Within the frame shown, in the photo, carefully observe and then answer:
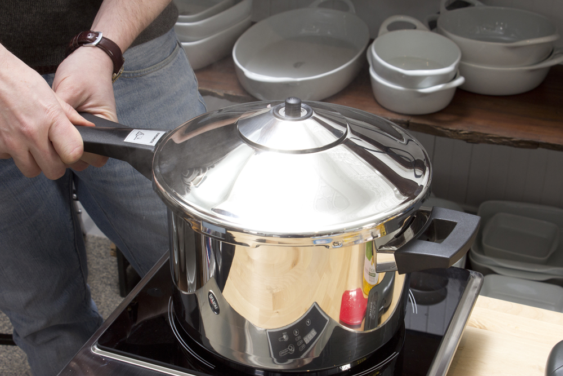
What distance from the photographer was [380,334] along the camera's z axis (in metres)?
0.46

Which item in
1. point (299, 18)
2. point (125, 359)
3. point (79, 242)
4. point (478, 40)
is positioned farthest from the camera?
point (299, 18)

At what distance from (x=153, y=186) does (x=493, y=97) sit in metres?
1.02

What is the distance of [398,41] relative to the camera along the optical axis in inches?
49.2

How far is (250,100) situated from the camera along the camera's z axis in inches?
46.9

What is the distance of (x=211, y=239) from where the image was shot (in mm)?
410

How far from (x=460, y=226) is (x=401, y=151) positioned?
3.6 inches

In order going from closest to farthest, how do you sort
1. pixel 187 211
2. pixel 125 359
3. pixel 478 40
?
1. pixel 187 211
2. pixel 125 359
3. pixel 478 40

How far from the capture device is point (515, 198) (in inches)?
64.1

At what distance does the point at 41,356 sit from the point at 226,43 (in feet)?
3.08

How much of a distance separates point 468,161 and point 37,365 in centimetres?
140

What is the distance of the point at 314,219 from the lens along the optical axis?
372 millimetres

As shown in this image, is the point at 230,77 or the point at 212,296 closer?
the point at 212,296

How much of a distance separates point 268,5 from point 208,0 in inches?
8.1

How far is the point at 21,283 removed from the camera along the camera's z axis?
762mm

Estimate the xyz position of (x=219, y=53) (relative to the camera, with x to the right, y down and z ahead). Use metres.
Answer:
(-0.18, -0.40, 1.37)

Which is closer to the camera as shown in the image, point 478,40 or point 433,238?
point 433,238

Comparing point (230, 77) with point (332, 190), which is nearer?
point (332, 190)

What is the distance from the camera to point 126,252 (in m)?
0.88

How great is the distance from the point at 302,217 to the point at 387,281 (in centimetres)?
12

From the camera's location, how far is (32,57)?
2.29 ft

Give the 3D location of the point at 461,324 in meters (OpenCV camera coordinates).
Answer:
(0.19, 0.15, 0.49)

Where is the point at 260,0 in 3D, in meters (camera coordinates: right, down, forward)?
(-0.07, -0.62, 1.53)
